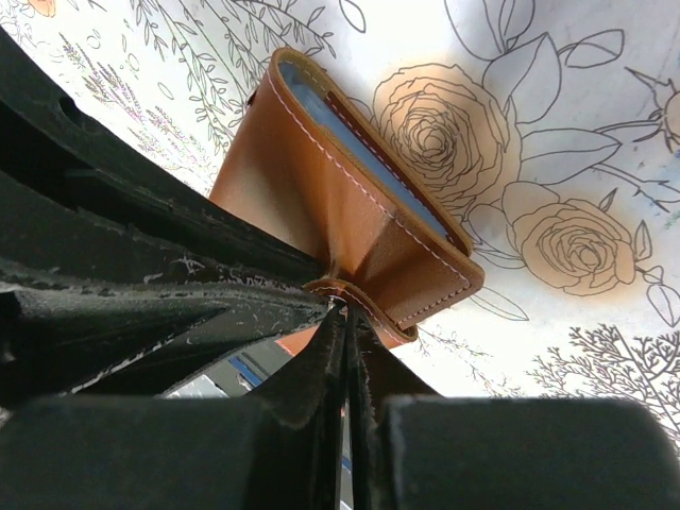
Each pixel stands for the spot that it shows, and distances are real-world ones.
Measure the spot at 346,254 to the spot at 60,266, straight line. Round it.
~7 centimetres

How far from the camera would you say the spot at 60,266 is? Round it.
~8 centimetres

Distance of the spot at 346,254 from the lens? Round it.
~13 centimetres

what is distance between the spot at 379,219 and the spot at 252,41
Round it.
~6 centimetres

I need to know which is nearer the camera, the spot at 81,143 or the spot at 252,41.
the spot at 81,143

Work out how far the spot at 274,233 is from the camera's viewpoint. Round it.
~15 centimetres

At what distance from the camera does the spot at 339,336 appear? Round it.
~12 centimetres

